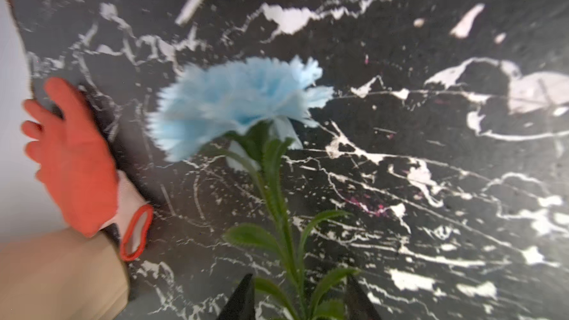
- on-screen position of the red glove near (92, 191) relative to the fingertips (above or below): above
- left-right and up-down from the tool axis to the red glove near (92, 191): left by 19.1 cm, then down by 2.2 cm
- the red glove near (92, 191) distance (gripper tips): 21.8 cm
